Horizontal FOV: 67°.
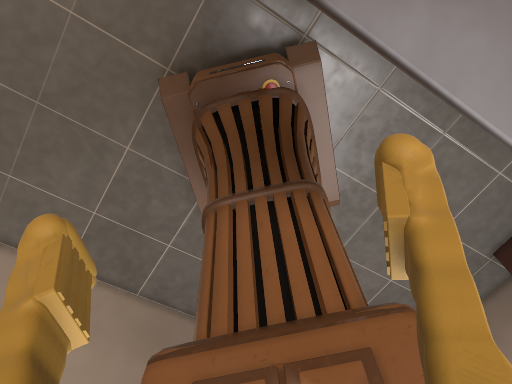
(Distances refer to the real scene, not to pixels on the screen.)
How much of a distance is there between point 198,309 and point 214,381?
0.527 ft

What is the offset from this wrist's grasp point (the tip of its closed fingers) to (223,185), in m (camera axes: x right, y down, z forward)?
(-0.060, -0.020, 0.699)

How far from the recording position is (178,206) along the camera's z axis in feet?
4.70

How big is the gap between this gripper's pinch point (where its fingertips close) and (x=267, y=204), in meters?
0.64

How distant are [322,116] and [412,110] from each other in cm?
35.9

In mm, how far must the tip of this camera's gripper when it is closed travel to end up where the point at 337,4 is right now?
339

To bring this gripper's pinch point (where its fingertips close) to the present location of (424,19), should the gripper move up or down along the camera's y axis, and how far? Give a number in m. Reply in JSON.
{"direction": "up", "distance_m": 0.186}

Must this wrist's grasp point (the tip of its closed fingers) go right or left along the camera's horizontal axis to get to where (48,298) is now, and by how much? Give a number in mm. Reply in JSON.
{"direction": "left", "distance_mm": 43}

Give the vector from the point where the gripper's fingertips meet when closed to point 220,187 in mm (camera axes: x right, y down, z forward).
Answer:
(-66, -15, 697)

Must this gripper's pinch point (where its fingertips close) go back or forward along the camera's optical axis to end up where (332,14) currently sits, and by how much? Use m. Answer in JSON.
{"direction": "forward", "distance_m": 0.269}

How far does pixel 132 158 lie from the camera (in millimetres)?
1327

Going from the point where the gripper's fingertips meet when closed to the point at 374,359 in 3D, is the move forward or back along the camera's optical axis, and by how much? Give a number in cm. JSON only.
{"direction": "forward", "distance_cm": 25.4}

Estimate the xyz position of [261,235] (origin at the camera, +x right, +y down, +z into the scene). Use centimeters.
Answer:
(0.9, 7.2, 64.8)

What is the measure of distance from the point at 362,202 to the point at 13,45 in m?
1.25

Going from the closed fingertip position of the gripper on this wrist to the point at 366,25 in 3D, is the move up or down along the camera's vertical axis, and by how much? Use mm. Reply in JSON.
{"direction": "up", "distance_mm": 179}

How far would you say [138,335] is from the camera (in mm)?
1486

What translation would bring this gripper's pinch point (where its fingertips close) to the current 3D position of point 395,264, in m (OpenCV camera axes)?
(0.046, 0.013, -0.033)

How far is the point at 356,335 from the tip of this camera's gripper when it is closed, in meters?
0.35

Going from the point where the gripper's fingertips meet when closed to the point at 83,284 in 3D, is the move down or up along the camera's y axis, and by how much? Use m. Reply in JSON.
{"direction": "down", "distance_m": 0.023}

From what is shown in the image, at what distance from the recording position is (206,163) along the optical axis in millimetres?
969
